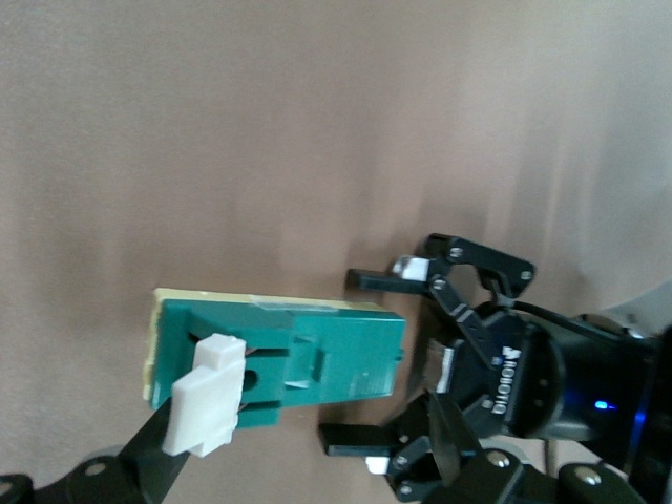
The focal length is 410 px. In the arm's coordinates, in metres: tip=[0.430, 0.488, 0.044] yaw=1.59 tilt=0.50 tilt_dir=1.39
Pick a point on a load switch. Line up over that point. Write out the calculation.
Load switch: pixel (299, 356)
Spot straight below the gripper: (294, 382)
Gap right in the picture: about 0.003 m
Gap up in the picture: about 0.012 m
Picture right, in the arm's axes = (cos(yaw), sin(yaw)) = (cos(1.59), sin(1.59)) = (-0.019, 1.000)
Picture up, in the arm's axes = (-sin(yaw), cos(yaw)) = (-1.000, -0.019)
Move = gap right * picture right + gap up * picture up = 0.003 * (-0.019, 1.000) + 0.012 * (-1.000, -0.019) = (-0.012, 0.003) m
Goal = tip + move = (0.430, 0.488) + (-0.012, 0.003) = (0.418, 0.491) m
Length of the move = sqrt((-0.012)^2 + 0.003^2) = 0.012 m
Lined up to begin with (within 0.02 m)? 0.012 < 0.02, so yes
